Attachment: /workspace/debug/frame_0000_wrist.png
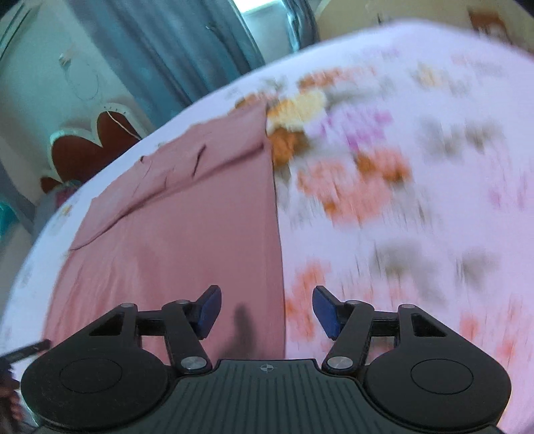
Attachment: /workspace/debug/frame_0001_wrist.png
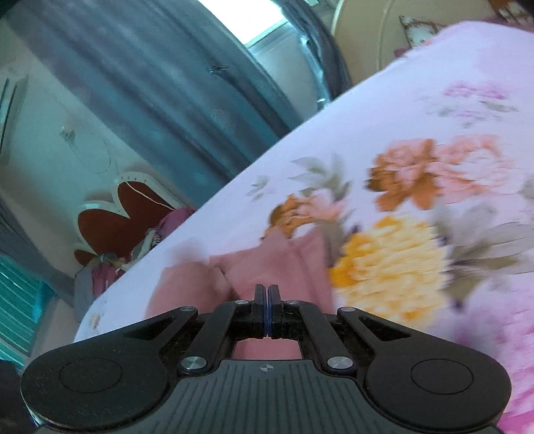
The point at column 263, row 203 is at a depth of 0.381m.
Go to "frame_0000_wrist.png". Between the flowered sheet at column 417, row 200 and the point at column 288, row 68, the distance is 0.586m.
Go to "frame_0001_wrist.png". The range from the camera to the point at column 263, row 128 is 1.196m.
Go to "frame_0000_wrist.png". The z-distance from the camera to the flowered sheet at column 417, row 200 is 0.184m.
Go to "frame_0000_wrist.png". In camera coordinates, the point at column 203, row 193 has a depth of 0.342m.
